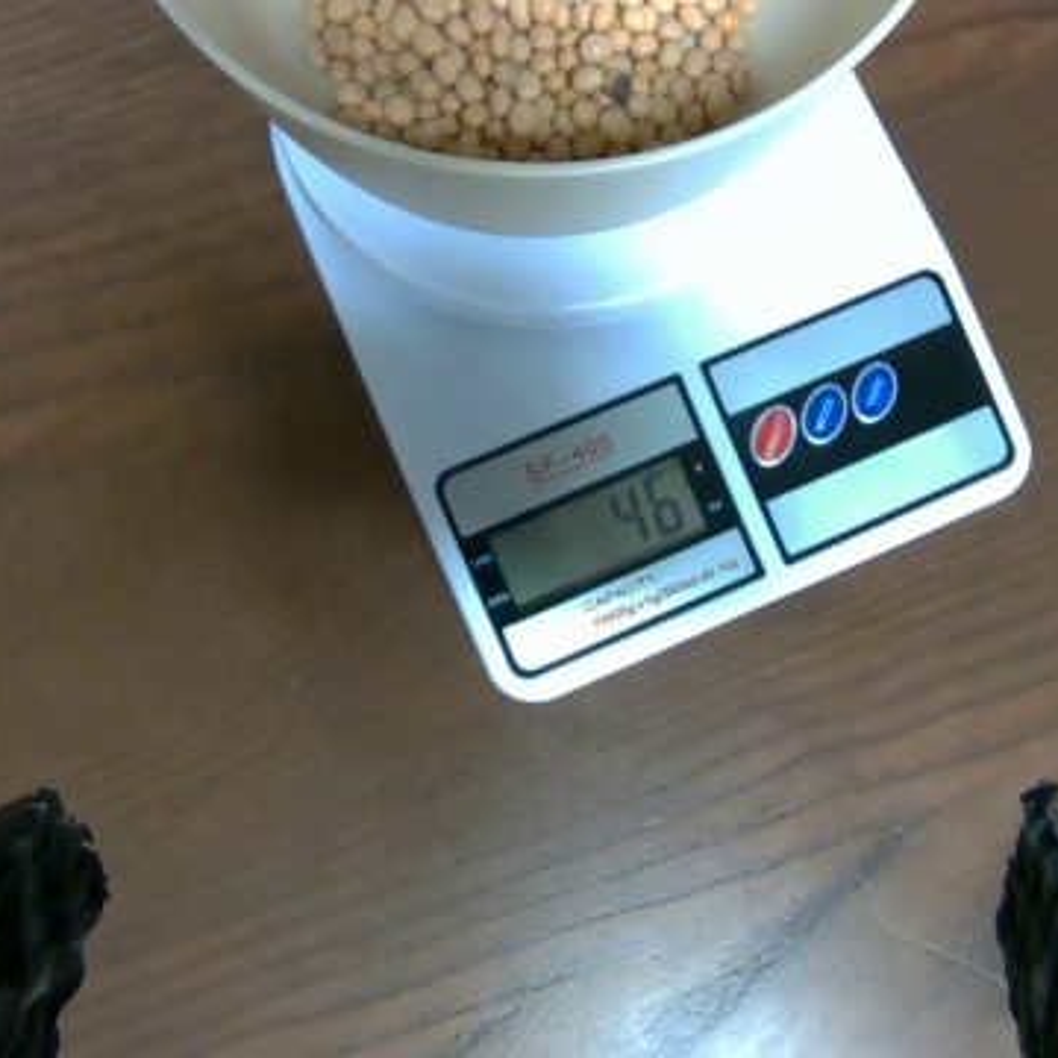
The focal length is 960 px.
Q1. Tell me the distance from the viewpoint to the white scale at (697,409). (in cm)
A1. About 24 cm.

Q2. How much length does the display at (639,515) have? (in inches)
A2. Somewhere around 2 in.

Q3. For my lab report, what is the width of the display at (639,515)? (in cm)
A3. It's about 2 cm across.

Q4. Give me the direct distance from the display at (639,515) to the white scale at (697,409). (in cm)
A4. 3 cm or so.

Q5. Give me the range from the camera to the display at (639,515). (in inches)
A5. Approximately 9 in.

